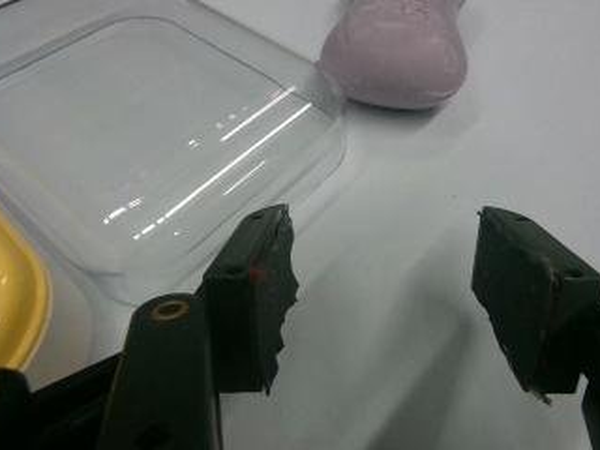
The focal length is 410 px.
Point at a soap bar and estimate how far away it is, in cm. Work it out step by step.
Location: (398, 57)
Edges: (321, 55), (465, 55)
Size in the image = 465 - 321 = 144 px
Physical size ~ 4.9 cm
Depth = focal length * physical size / size in the image = 410 * 4.9 / 144 = 14.0 cm
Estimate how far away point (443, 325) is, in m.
0.111
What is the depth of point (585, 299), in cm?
6.8
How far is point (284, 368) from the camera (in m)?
0.104
